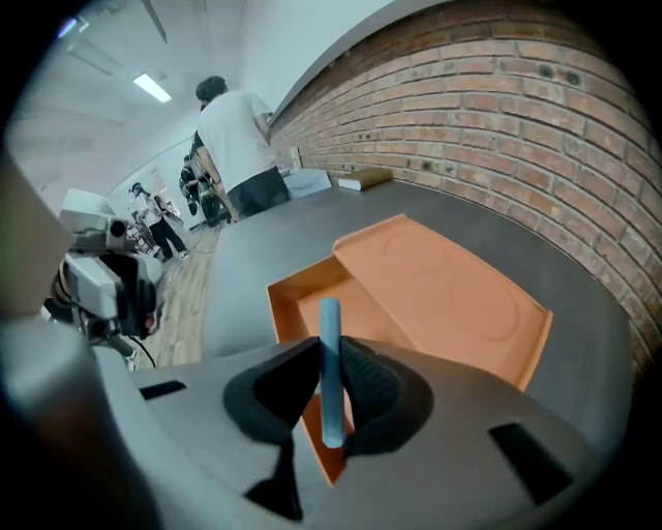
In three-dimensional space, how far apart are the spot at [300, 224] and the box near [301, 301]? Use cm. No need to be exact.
28
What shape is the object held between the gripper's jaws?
A thin, straight stick
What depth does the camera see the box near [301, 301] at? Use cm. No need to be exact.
23
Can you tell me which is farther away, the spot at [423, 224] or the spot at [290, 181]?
spot at [290, 181]
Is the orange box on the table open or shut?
The orange box is open.
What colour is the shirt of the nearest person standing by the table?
White
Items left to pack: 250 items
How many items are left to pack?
There are 250 items left to pack.
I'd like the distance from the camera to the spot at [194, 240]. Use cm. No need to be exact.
290
